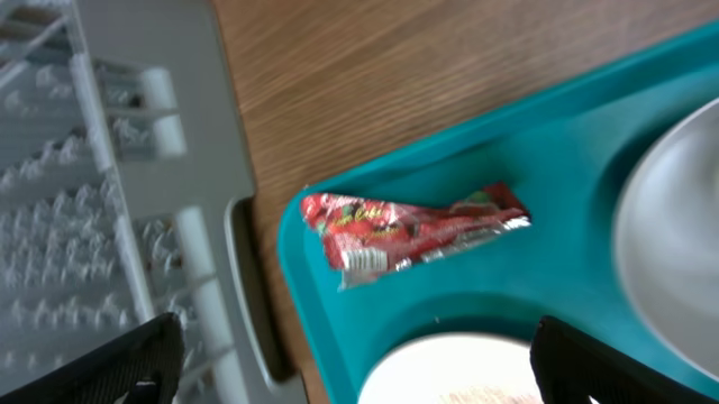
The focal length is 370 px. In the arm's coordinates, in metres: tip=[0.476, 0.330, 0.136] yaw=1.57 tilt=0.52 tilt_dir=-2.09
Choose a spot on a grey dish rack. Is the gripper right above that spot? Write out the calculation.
Grey dish rack: pixel (128, 186)
Spot straight below the gripper: (449, 234)
Gap right in the picture ≈ -0.175 m
Gap up in the picture ≈ 0.021 m
Picture right, in the arm's axes = (cos(yaw), sin(yaw)) = (cos(1.57), sin(1.57)) = (0.001, 1.000)
Picture up, in the arm's axes = (-sin(yaw), cos(yaw)) = (-1.000, 0.001)
Move = gap right × picture right + gap up × picture up = -0.175 × (0.001, 1.000) + 0.021 × (-1.000, 0.001) = (-0.021, -0.175) m
New position = tip + move = (0.476, 0.330) + (-0.021, -0.175) = (0.455, 0.155) m
Length of the move = √((-0.021)² + (-0.175)²) = 0.176 m
Lined up (within 0.02 m)? 0.176 ≥ 0.02, so no
